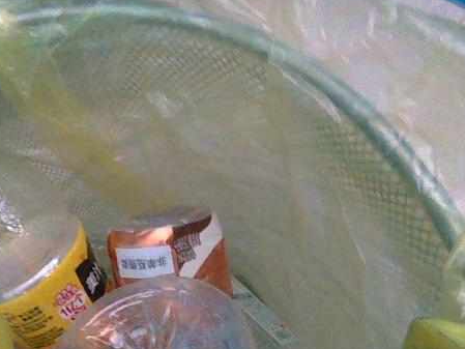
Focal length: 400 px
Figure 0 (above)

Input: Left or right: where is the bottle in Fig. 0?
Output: left
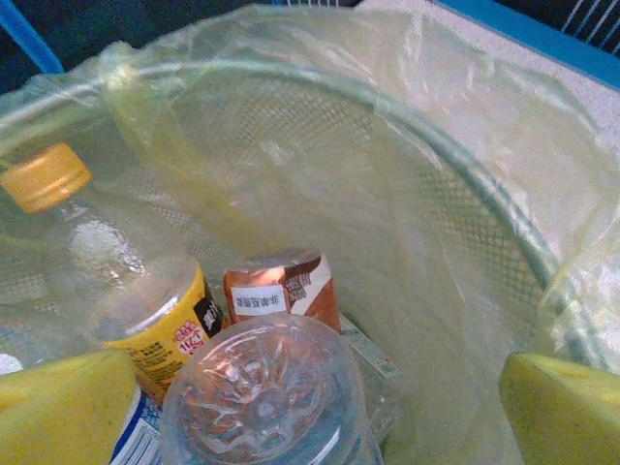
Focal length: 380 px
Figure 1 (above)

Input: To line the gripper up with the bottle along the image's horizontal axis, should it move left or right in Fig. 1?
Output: left
